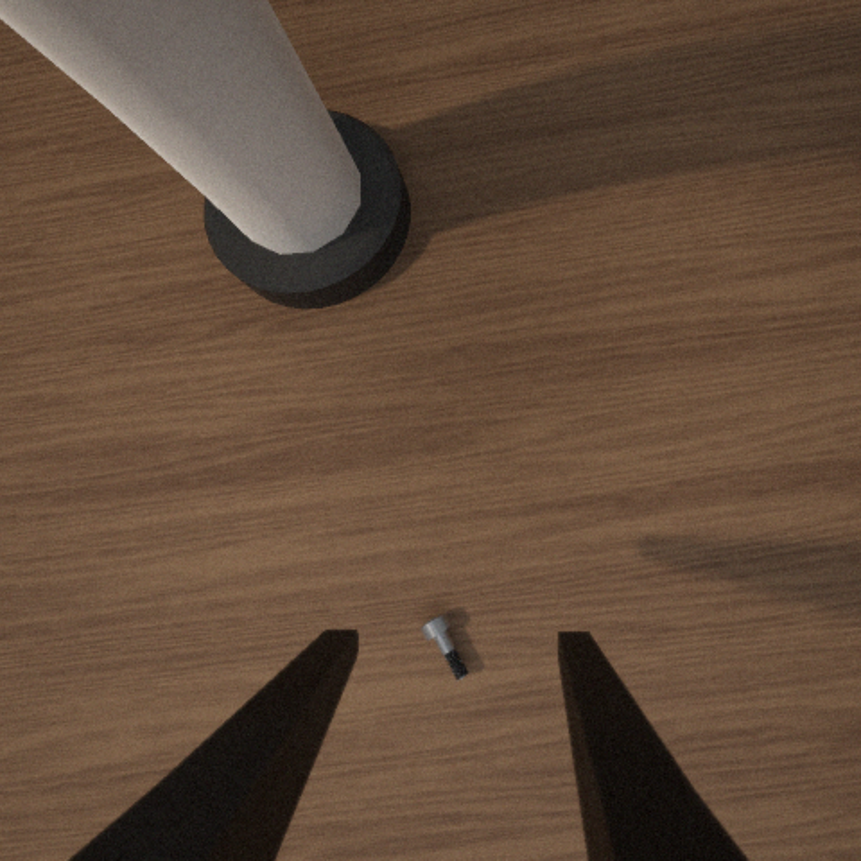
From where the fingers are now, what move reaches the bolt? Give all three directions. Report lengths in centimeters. 1.1 centimetres to the left / 4.3 centimetres down / 7.7 centimetres forward
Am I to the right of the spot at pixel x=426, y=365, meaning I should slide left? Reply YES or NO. YES
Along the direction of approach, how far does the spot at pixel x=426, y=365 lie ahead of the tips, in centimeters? 12.3 centimetres
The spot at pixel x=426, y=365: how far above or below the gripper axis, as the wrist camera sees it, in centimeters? 6.1 centimetres up
